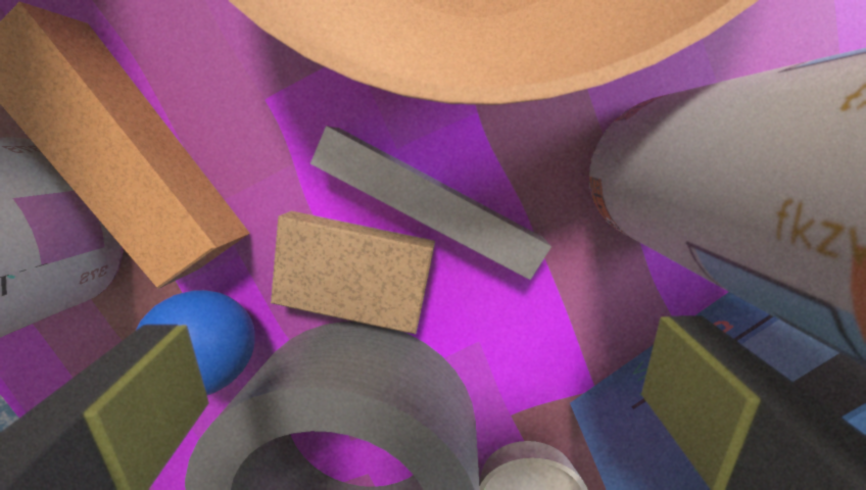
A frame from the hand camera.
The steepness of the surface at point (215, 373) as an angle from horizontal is 50°.
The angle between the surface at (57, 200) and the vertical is 0°.
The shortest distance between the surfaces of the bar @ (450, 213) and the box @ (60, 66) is 4.6 cm.
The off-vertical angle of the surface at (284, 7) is 16°.
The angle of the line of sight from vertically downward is 16°.
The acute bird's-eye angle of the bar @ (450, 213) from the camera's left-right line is 28°.
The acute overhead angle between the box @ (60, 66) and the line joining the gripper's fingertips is 57°.
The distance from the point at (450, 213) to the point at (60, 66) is 14.0 cm.
